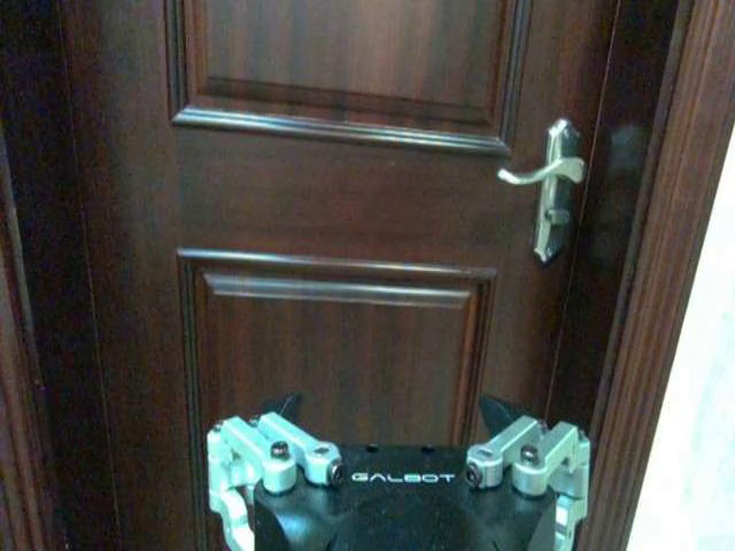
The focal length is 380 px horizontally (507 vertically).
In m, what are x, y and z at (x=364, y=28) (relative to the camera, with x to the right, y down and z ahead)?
(-0.009, -0.236, 0.466)

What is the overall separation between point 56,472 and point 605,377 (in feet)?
2.307

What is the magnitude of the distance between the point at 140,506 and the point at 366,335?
41.8cm

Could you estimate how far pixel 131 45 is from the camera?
1.472ft

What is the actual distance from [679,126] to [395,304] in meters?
0.369

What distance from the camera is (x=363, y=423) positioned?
589 millimetres

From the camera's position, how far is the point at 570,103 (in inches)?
19.88

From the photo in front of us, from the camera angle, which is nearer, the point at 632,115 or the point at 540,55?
the point at 632,115

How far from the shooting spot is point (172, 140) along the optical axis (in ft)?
1.562

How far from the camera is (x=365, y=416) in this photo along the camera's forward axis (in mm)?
586

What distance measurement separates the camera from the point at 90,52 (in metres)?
0.445

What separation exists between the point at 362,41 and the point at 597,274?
38.7 cm

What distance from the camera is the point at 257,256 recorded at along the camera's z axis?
0.517m

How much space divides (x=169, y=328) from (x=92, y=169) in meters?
0.181

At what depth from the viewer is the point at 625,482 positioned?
492mm

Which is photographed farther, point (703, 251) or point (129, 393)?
point (129, 393)

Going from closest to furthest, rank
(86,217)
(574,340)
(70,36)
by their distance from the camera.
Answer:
1. (70,36)
2. (86,217)
3. (574,340)

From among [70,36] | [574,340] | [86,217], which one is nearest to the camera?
[70,36]

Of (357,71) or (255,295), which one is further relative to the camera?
(255,295)

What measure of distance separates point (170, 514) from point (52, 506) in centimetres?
17.1

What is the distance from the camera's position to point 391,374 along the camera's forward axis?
57.3 cm

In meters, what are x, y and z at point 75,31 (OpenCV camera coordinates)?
(-0.349, -0.219, 0.439)

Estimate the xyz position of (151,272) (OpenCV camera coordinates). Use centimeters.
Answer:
(-30.3, -0.7, 51.0)
